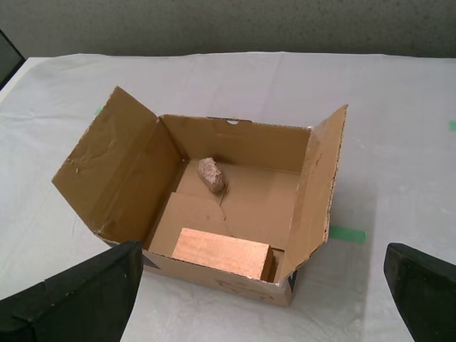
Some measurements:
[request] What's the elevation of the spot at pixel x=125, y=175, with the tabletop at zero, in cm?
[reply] 10 cm
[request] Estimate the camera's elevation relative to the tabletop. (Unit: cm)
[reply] 42 cm
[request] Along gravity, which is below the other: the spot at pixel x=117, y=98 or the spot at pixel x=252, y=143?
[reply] The spot at pixel x=252, y=143
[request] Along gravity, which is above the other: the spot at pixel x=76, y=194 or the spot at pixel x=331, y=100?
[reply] The spot at pixel x=76, y=194
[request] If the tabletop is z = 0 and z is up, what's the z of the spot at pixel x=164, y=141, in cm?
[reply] 7 cm
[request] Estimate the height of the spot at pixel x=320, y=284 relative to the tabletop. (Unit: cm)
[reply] 0 cm
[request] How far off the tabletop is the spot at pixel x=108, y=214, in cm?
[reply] 9 cm
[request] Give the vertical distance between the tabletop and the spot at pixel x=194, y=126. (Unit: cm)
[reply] 8 cm
